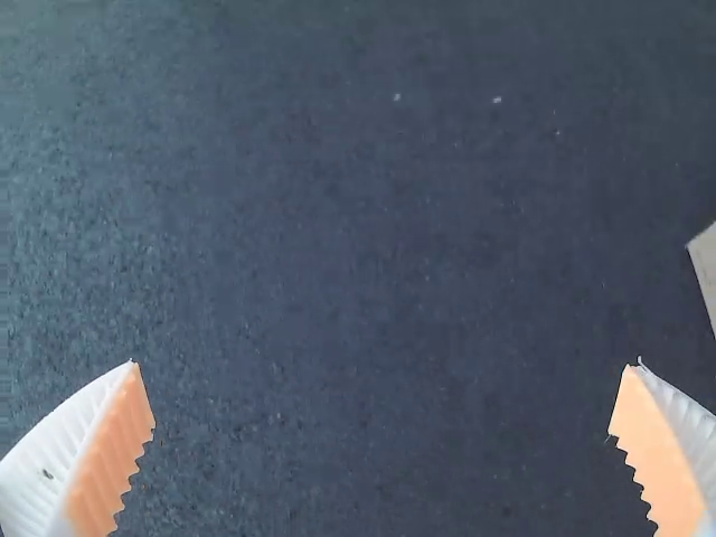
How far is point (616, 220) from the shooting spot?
0.274 metres

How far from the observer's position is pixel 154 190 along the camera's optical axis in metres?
0.310

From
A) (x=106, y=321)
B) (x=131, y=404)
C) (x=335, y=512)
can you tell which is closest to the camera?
(x=131, y=404)

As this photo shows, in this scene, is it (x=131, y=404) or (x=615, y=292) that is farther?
(x=615, y=292)

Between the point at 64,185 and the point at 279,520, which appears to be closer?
the point at 279,520

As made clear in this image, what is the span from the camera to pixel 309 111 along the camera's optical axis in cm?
30.5

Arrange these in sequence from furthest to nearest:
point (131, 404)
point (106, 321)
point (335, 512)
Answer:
1. point (106, 321)
2. point (335, 512)
3. point (131, 404)

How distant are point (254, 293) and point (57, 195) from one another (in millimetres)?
150

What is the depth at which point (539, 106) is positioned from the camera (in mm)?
289

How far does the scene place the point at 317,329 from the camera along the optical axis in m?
0.284

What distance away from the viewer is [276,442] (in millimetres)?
277

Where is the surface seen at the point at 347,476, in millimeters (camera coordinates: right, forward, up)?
(-18, 270, -90)

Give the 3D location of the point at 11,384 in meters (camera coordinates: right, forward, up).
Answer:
(-0.228, 0.304, -0.064)

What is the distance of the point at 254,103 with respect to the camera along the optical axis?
1.018ft

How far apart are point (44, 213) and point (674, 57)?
0.378m

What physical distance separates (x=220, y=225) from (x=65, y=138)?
5.35 inches

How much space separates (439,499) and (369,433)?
44 millimetres

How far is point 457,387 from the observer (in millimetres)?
271

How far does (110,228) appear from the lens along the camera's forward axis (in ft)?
1.020

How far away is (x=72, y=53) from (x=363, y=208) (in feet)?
0.796

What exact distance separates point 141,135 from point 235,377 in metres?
0.149

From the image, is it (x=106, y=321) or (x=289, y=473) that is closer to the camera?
(x=289, y=473)

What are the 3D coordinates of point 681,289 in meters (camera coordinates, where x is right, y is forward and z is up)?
(0.141, 0.264, -0.005)
